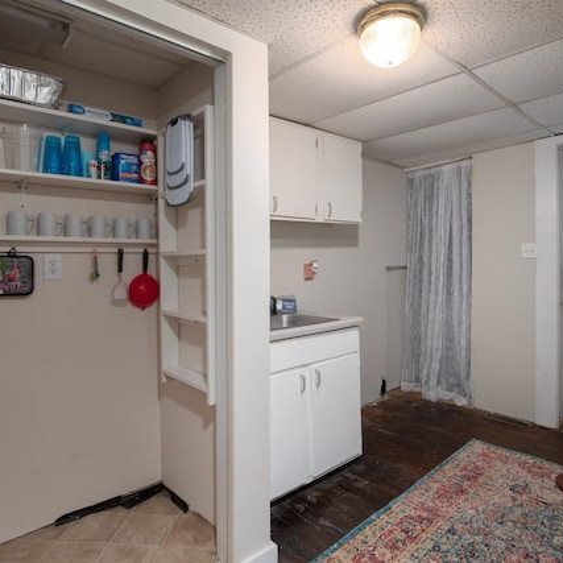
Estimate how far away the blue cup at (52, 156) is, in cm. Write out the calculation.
Edges: (53, 134), (51, 173)
True size ~ 18.0 cm
Apparent size = sqrt((53 - 51)**2 + (173 - 134)**2) = 39 px
Focal length ~ 410 px
Depth = focal length * true size / apparent size = 410 * 18.0 / 39 = 189.2 cm
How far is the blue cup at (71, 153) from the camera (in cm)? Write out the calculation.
Edges: (71, 135), (72, 176)
True size ~ 19.5 cm
Apparent size = sqrt((72 - 71)**2 + (176 - 135)**2) = 41 px
Depth = focal length * true size / apparent size = 410 * 19.5 / 41 = 195.0 cm
